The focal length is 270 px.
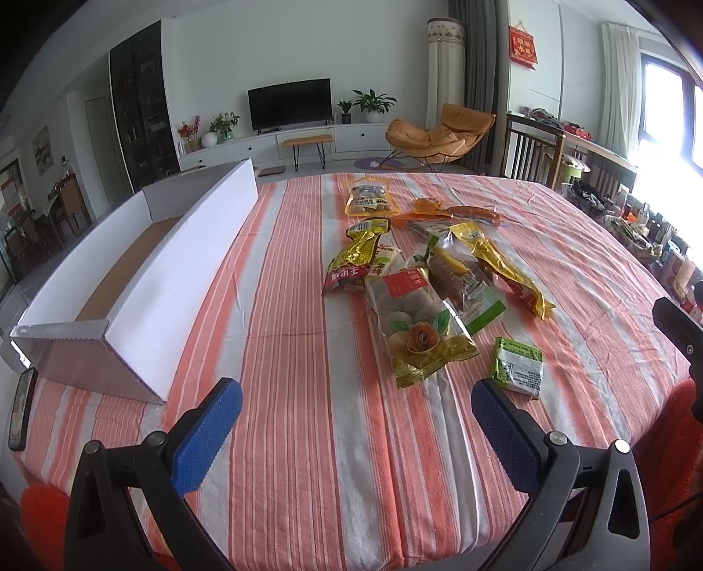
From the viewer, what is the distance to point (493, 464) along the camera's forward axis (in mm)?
153

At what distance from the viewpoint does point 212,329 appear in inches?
10.32

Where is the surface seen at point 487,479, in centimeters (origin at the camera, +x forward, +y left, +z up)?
(14.6, -9.5, -12.8)

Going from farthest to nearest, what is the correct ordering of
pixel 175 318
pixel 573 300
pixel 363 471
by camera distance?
pixel 573 300 > pixel 175 318 > pixel 363 471

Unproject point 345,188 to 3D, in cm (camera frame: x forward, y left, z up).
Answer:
(53.6, 2.1, 23.8)

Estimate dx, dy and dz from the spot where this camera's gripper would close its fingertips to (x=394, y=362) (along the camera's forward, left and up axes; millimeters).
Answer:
(59, -29, -9)

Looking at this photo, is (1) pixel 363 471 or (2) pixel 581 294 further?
(2) pixel 581 294

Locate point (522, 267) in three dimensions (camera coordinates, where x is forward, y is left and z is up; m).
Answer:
(0.324, -0.234, 0.047)

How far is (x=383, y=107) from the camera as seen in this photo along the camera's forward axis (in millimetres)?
2241

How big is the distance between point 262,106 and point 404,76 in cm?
150.5

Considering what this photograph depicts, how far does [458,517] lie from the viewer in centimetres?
12.8

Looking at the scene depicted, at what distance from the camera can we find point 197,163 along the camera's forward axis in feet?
7.553

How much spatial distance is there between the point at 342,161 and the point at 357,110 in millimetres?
612

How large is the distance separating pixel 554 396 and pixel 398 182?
1.695ft

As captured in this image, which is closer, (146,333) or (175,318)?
(146,333)

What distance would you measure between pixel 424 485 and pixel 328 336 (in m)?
0.156

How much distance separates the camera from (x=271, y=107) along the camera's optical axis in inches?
84.62

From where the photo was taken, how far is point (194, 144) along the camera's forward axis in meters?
2.238

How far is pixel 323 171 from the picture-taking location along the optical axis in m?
2.254

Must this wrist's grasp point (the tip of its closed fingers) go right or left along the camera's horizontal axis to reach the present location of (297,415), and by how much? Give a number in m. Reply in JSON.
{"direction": "left", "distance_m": 0.044}

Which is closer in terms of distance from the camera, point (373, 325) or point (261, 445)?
point (261, 445)

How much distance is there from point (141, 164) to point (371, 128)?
8.945 ft

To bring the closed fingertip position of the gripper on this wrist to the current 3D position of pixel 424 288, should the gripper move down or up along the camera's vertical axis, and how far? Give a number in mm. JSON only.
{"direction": "up", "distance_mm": 45}

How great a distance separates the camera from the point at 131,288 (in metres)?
0.166

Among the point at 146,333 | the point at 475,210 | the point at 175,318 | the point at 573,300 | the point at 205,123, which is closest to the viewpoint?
the point at 146,333

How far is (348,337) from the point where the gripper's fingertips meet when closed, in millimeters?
120

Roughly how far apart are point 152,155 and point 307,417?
3.509m
